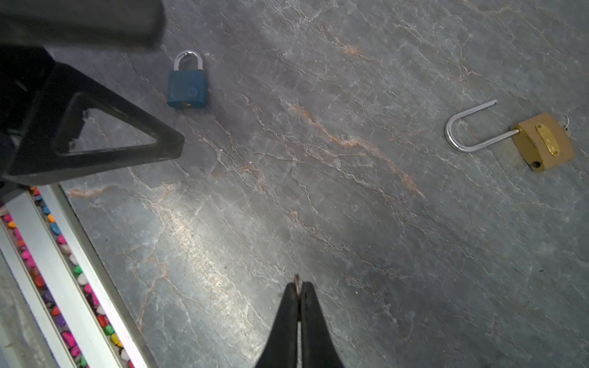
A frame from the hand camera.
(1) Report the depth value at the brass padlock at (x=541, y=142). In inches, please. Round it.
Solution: The camera is 9in from the brass padlock at (x=541, y=142).
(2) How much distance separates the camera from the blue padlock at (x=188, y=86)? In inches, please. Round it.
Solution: Maybe 9in.
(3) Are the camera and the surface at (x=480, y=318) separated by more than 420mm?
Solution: No.
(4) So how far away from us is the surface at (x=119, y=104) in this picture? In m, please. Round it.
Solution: Looks like 0.13m.
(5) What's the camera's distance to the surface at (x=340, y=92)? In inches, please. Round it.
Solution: Somewhere near 10in.
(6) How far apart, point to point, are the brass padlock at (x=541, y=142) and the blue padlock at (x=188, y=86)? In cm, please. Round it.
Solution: 40cm
